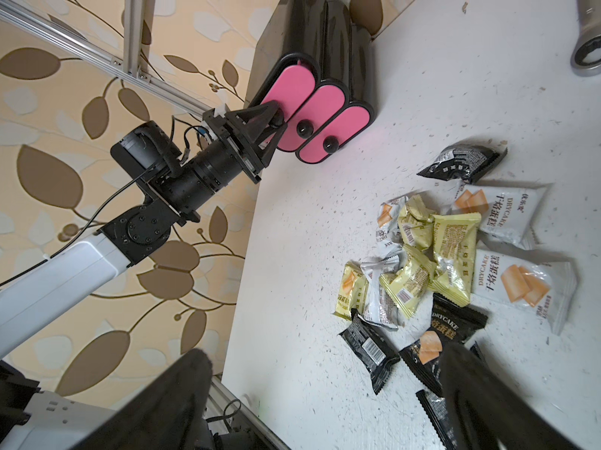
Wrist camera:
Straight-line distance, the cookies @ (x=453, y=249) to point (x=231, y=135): 12 inches.
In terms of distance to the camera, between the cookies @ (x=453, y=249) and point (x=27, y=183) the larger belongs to point (x=27, y=183).
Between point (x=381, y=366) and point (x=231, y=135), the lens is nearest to point (x=381, y=366).
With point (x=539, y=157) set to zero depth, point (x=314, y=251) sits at 10 inches.
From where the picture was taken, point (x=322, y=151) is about 19 inches away.
